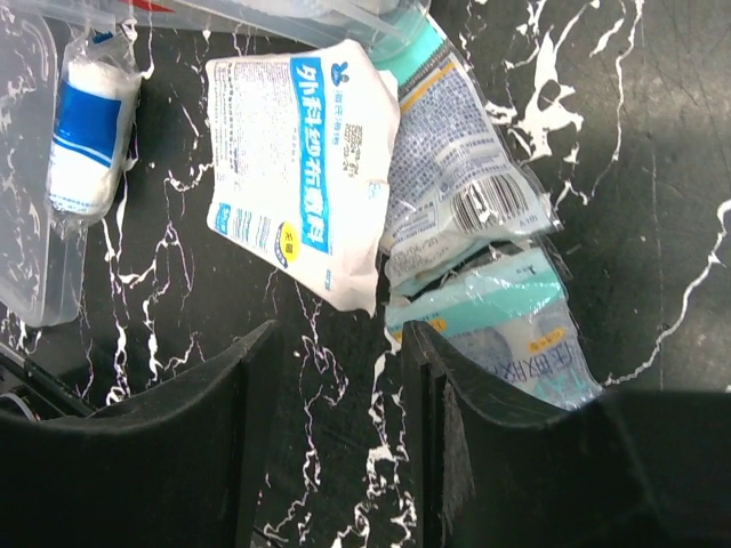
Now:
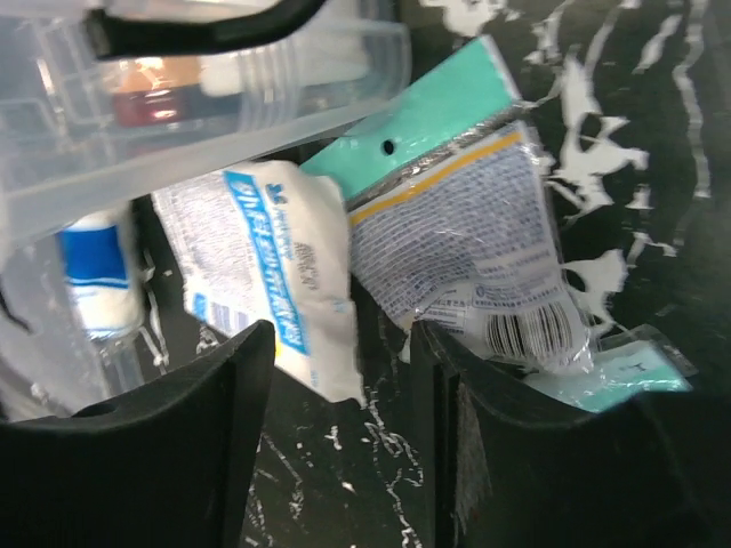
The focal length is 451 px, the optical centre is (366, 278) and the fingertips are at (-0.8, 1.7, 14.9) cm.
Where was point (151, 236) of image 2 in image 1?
[146, 129]
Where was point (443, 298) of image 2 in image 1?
[416, 212]
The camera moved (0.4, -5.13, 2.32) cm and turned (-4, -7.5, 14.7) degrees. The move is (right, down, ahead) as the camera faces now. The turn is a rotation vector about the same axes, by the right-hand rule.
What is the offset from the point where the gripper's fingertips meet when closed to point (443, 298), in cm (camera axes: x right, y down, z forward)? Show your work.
Match in image 1: (416, 212)
Lens distortion: small
With the camera's turn undone = (416, 212) rotated by (4, 7.5, -14.7) degrees = (454, 159)
Parallax in y = 159 - 298 = -139 px
Pixels from centre = 159 - 278 = -119 px
Depth = (focal length * move down - pixels from centre * move ahead) / parallax = (451 * (-5.13) - (-119) * 2.32) / (-139) = (-2313.63 - (-276.08)) / (-139) = -2037.55 / (-139) = 14.7 cm
Right of the camera = (x - centre x) * depth / focal length = (443 - 366) * 14.7 / 451 = 2.5 cm
Down from the camera = (y - centre y) * depth / focal length = (298 - 278) * 14.7 / 451 = 0.7 cm
Offset = (right, down, depth) - fingertips = (2.5, 0.7, 14.7) - (-0.8, 1.7, 14.9) = (3.3, -1.0, -0.2) cm
Between the fingers? maybe
